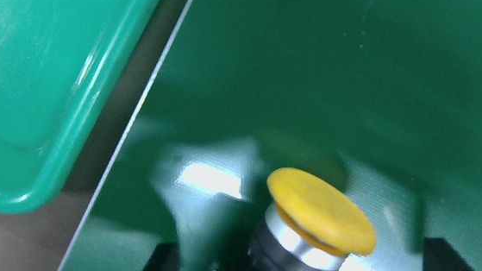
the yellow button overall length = 4 cm
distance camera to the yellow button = 12 cm
